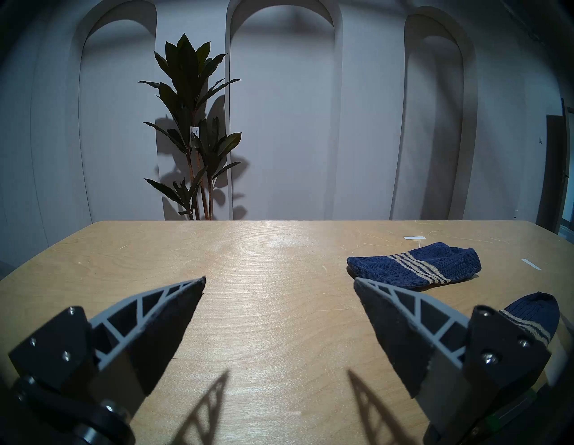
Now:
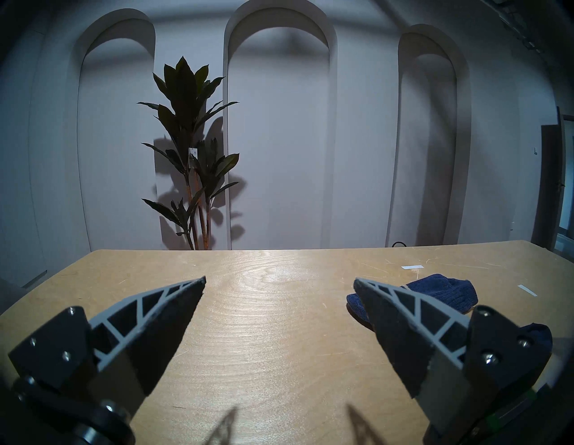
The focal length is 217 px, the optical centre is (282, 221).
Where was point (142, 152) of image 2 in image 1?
[144, 131]
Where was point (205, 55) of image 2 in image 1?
[207, 33]
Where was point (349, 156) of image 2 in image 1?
[353, 136]
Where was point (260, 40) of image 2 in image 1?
[263, 18]
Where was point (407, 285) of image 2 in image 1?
[409, 252]
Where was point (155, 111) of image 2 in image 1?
[156, 90]
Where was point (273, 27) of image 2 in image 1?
[277, 5]
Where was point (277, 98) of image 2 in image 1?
[280, 76]
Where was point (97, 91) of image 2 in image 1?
[98, 72]
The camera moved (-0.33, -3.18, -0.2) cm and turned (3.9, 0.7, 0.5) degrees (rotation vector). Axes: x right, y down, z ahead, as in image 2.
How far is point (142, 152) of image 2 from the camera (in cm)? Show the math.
Same point in image 1: (144, 131)
Lens distortion: too large to triangulate
Estimated depth ≈ 160.4 cm
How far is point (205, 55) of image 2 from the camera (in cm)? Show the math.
Same point in image 1: (207, 33)
Lens distortion: too large to triangulate
Estimated depth ≈ 133.3 cm
